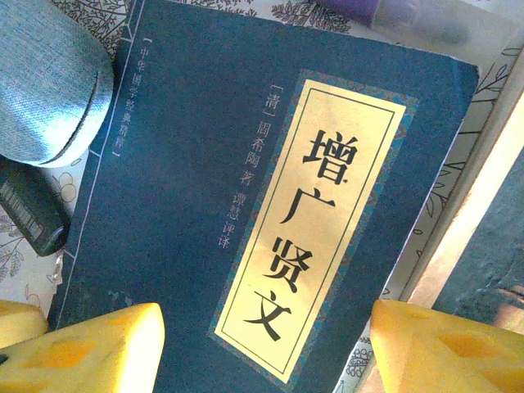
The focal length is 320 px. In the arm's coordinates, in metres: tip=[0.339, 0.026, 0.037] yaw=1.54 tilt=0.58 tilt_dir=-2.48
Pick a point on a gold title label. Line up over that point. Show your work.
Gold title label: pixel (307, 229)
Where the gripper would land: (280, 306)
Error right in the image: about 0.009 m
Error up in the image: about 0.025 m
Image right, in the arm's axes = (cos(yaw), sin(yaw)) = (cos(1.54), sin(1.54)) = (0.031, 1.000)
Image up, in the arm's axes = (-sin(yaw), cos(yaw)) = (-1.000, 0.031)
Move = error right * image right + error up * image up = 0.009 * (0.031, 1.000) + 0.025 * (-1.000, 0.031) = (-0.025, 0.010) m
Goal = tip + move = (0.339, 0.026) + (-0.025, 0.010) = (0.314, 0.036) m
Length of the move = sqrt((-0.025)^2 + 0.010^2) = 0.027 m
Already lined up (within 0.02 m)? 0.027 >= 0.02, so no
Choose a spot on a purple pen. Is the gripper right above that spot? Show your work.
Purple pen: pixel (401, 16)
Where the gripper would land: (280, 306)
Error right in the image: about 0.038 m
Error up in the image: about 0.092 m
Image right, in the arm's axes = (cos(yaw), sin(yaw)) = (cos(1.54), sin(1.54)) = (0.031, 1.000)
Image up, in the arm's axes = (-sin(yaw), cos(yaw)) = (-1.000, 0.031)
Move = error right * image right + error up * image up = 0.038 * (0.031, 1.000) + 0.092 * (-1.000, 0.031) = (-0.091, 0.041) m
Goal = tip + move = (0.339, 0.026) + (-0.091, 0.041) = (0.248, 0.067) m
Length of the move = sqrt((-0.091)^2 + 0.041^2) = 0.100 m
Lined up (within 0.02 m)? 0.100 >= 0.02, so no
